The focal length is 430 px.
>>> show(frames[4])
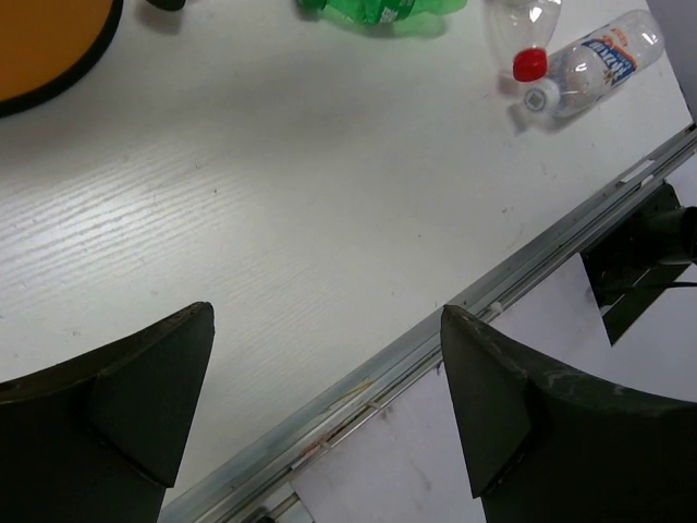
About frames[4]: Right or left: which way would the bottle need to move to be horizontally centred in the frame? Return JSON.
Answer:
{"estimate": "left"}
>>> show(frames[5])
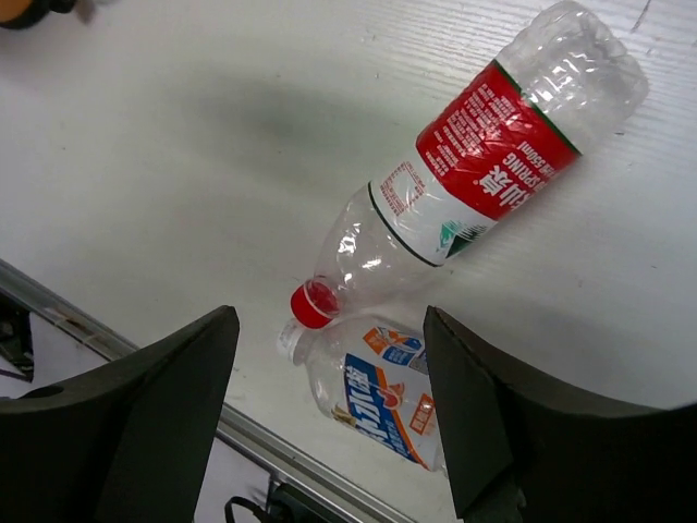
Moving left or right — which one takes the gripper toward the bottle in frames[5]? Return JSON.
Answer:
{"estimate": "right"}
